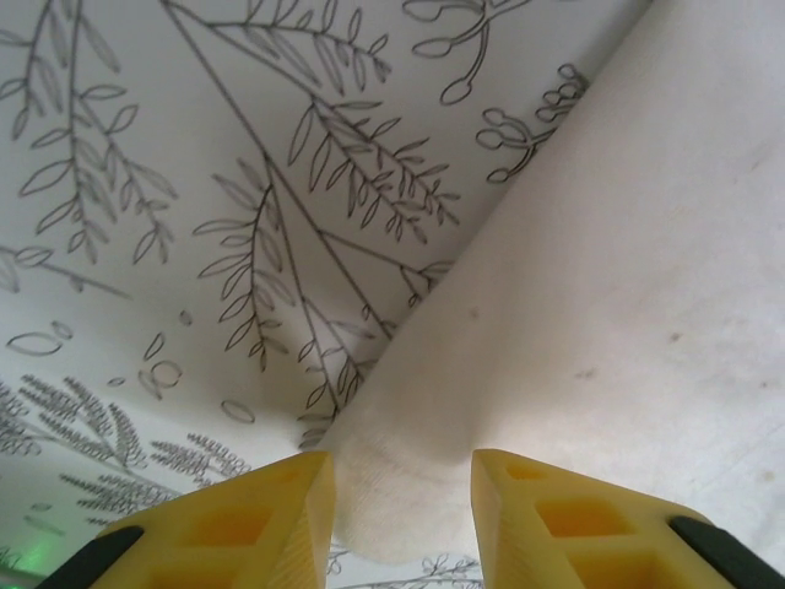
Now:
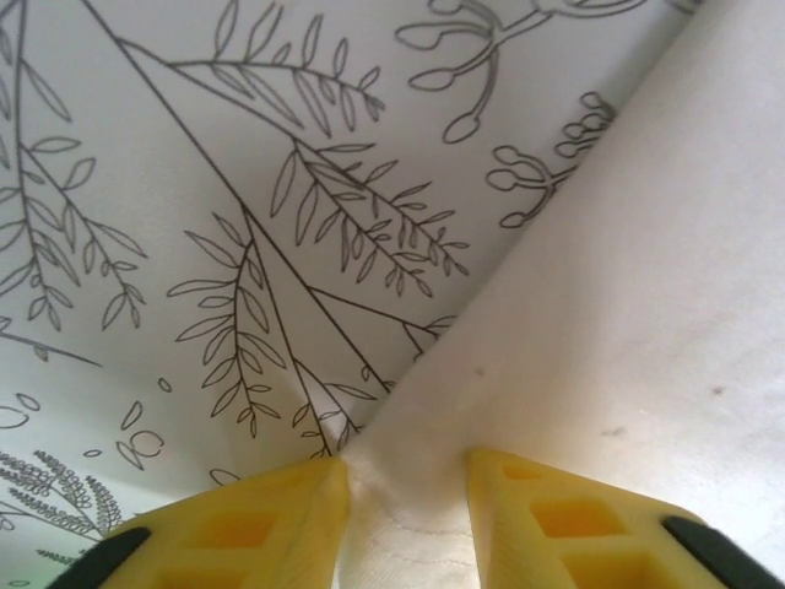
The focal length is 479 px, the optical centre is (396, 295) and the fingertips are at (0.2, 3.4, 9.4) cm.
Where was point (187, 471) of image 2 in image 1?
[201, 402]
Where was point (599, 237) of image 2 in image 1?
[573, 193]
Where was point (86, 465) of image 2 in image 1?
[110, 393]
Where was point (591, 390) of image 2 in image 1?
[567, 335]
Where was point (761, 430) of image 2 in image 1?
[713, 375]
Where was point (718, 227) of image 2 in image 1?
[675, 187]
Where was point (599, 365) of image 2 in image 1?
[574, 310]
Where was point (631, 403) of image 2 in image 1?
[601, 346]
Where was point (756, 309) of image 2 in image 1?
[707, 262]
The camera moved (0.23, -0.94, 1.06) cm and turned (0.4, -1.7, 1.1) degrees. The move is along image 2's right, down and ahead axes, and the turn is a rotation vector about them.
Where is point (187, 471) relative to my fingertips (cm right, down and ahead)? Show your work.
In image 1: (201, 402)
Lens distortion: small
With the camera's turn undone = (201, 402) rotated by (-0.4, 1.7, -1.1) degrees = (219, 408)
Parallax in y = 408 - 471 = -63 px
Pixels from centre = 408 - 295 = 113 px
Depth = (focal length * move down - pixels from centre * move ahead) / parallax = (479 * (-0.94) - 113 * 1.06) / (-63) = (-450.26 - 119.78) / (-63) = -570.04 / (-63) = 9.0 cm
Right of the camera = (x - centre x) * depth / focal length = (187 - 396) * 9.0 / 479 = -3.9 cm
Down from the camera = (y - centre y) * depth / focal length = (471 - 295) * 9.0 / 479 = 3.3 cm
From the fingertips = (right, down, depth) - fingertips = (-3.9, 3.3, 9.0) - (0.2, 3.4, 9.4) = (-4.1, -0.1, -0.4) cm
Would the fingertips close on that exact spot? maybe
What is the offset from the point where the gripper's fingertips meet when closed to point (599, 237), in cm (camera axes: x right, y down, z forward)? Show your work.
In image 1: (573, 193)
Lens distortion: small
With the camera's turn undone = (573, 193) rotated by (-0.4, 1.7, -1.1) degrees = (587, 192)
Parallax in y = 192 - 237 = -45 px
Pixels from centre = 192 - 295 = -103 px
Depth = (focal length * move down - pixels from centre * move ahead) / parallax = (479 * (-0.94) - (-103) * 1.06) / (-45) = (-450.26 - (-109.18)) / (-45) = -341.08 / (-45) = 7.6 cm
Right of the camera = (x - centre x) * depth / focal length = (599 - 396) * 7.6 / 479 = 3.2 cm
Down from the camera = (y - centre y) * depth / focal length = (237 - 295) * 7.6 / 479 = -0.9 cm
From the fingertips = (right, down, depth) - fingertips = (3.2, -0.9, 7.6) - (0.2, 3.4, 9.4) = (3.0, -4.3, -1.8) cm
Would the fingertips close on that exact spot? no
